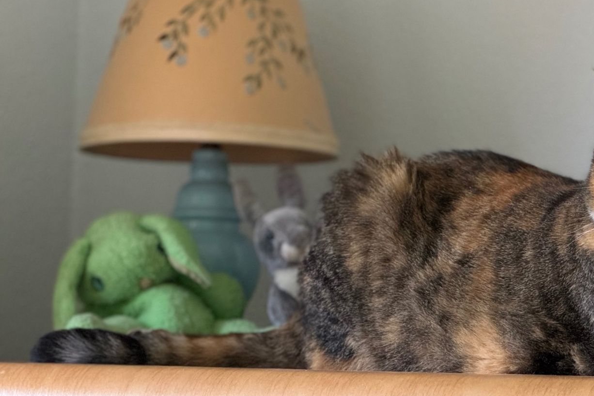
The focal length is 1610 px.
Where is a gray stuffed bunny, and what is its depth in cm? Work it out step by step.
Location: (279, 239)
Edge pixels: (279, 165), (285, 322)
Apparent size = sqrt((285 - 279)^2 + (322 - 165)^2) = 157 px
True size ≈ 12.9 cm
Distance from the camera = focal length * true size / apparent size = 1610 * 12.9 / 157 = 132.3 cm
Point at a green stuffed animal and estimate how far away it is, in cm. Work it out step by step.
Location: (144, 280)
Edge pixels: (61, 265), (243, 300)
Apparent size = sqrt((243 - 61)^2 + (300 - 265)^2) = 185 px
True size ≈ 14.9 cm
Distance from the camera = focal length * true size / apparent size = 1610 * 14.9 / 185 = 129.7 cm
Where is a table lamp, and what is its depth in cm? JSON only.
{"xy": [211, 87], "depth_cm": 133.1}
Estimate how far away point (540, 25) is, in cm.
136.0
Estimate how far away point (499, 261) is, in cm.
105.2
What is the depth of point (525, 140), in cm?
136.7
